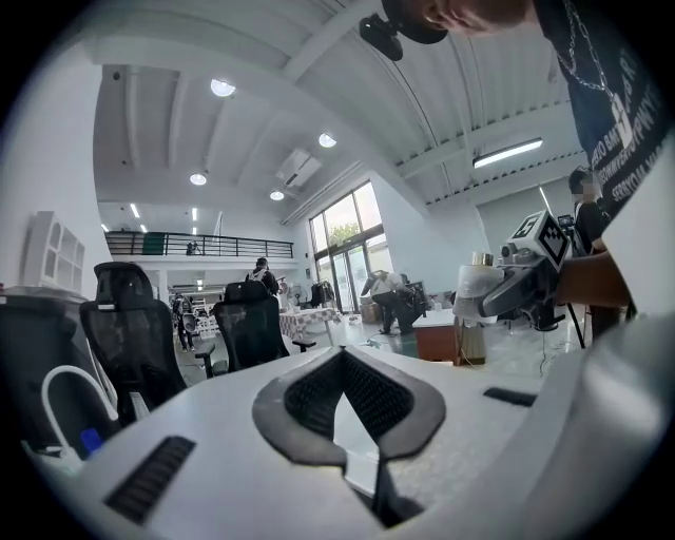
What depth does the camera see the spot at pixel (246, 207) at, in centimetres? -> 601.4 centimetres.
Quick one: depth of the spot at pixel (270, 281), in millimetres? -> 2295 millimetres.
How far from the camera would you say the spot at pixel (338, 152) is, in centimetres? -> 475.6 centimetres.
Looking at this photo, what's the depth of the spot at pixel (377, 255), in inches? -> 194.8 inches.
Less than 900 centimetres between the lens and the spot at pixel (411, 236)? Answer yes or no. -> Yes.
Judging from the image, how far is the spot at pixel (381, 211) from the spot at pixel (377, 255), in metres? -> 1.370 metres.
